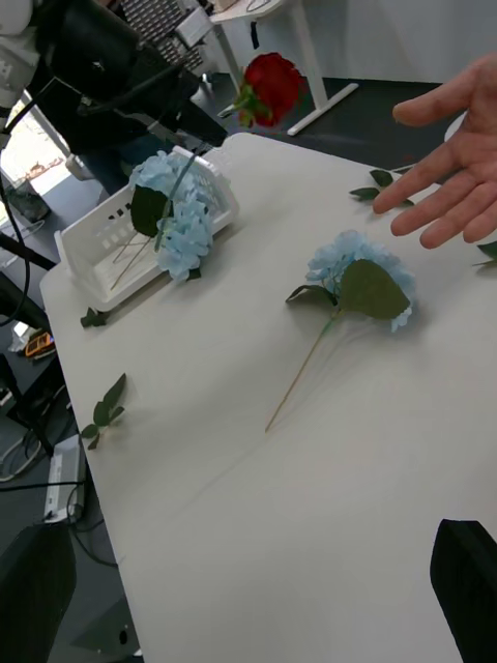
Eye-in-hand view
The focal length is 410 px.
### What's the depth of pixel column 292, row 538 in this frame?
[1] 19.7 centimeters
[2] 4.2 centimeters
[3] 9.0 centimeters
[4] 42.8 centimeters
4

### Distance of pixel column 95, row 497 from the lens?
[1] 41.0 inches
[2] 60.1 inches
2

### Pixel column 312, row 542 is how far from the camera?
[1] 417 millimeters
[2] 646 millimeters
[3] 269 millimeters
1

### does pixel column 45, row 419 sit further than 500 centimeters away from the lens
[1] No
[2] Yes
1

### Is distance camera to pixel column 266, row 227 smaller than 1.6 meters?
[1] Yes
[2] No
1

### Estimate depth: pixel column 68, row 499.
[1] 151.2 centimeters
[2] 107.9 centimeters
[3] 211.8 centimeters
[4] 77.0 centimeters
1

